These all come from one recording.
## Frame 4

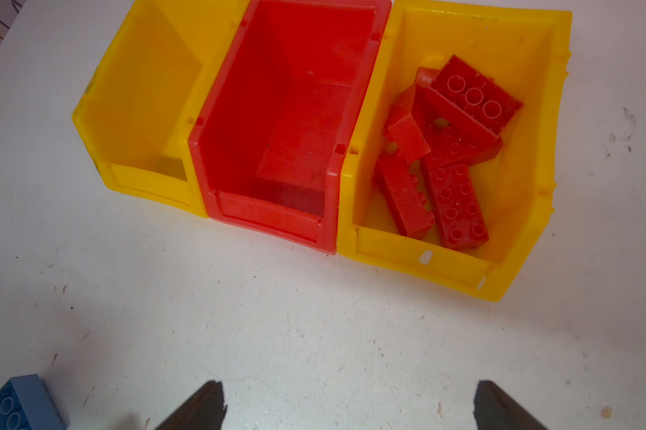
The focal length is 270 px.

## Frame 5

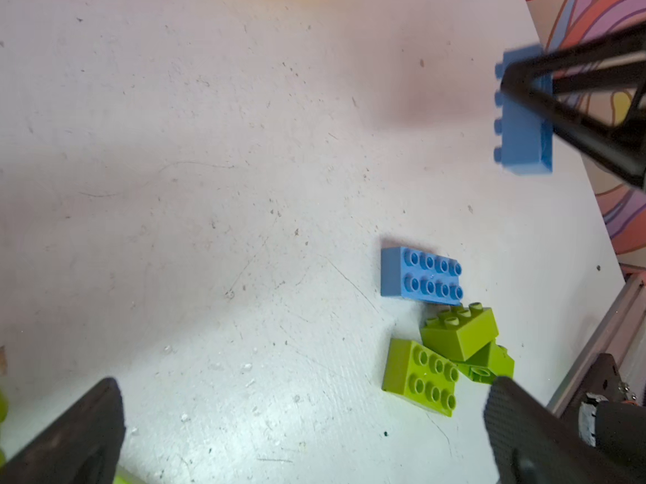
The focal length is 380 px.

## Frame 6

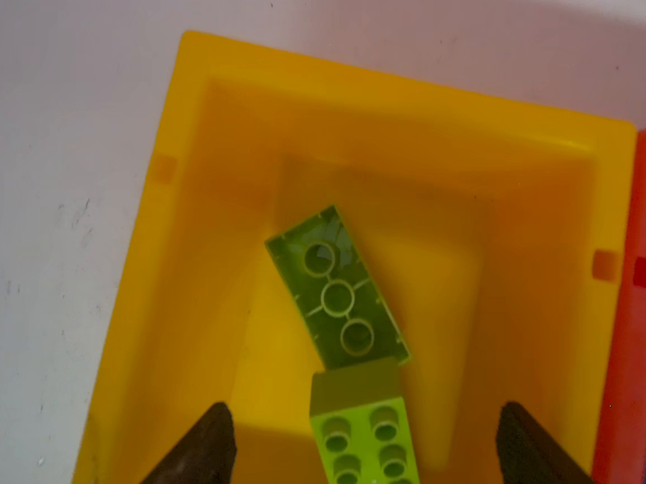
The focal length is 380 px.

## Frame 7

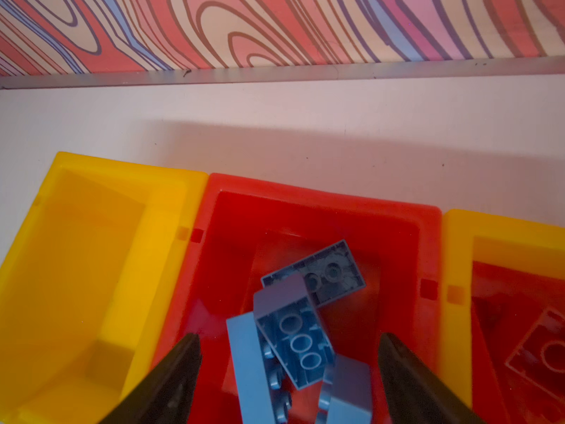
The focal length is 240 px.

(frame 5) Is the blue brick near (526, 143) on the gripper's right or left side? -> Right.
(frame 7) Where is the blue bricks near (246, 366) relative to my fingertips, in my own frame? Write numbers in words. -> Left two centimetres; down five centimetres; forward three centimetres.
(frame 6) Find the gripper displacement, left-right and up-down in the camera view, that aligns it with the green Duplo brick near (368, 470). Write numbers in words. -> Right zero centimetres; down four centimetres.
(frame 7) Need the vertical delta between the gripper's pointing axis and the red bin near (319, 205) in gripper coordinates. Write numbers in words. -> Up four centimetres.
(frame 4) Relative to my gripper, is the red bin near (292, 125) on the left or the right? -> Left.
